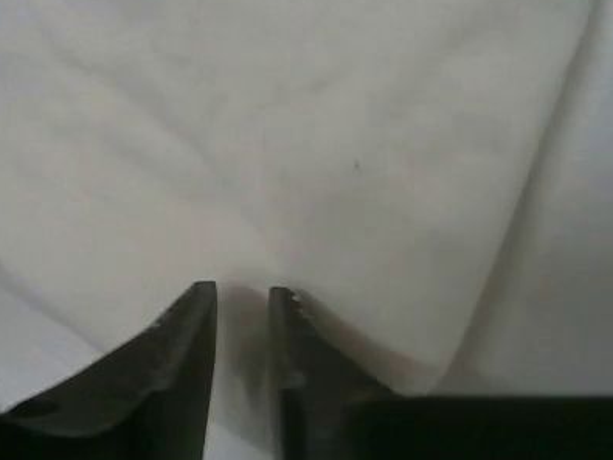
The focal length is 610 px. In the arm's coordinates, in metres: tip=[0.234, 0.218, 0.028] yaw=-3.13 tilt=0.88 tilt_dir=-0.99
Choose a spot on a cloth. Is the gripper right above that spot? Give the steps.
Cloth: at (235, 56)
Spot straight below the gripper: (278, 288)
Offset right in the image: about -0.012 m
Offset up in the image: about 0.060 m
Image right, in the arm's axes = (cos(yaw), sin(yaw)) = (cos(-3.13), sin(-3.13)) = (-1.000, -0.012)
Image up, in the arm's axes = (-sin(yaw), cos(yaw)) = (0.012, -1.000)
Move = offset right * image right + offset up * image up = -0.012 * (-1.000, -0.012) + 0.060 * (0.012, -1.000) = (0.013, -0.060) m
New position = tip + move = (0.234, 0.218) + (0.013, -0.060) = (0.247, 0.158) m
Length of the move = sqrt(0.013^2 + (-0.060)^2) = 0.061 m
Lined up (within 0.02 m)? 0.061 >= 0.02, so no
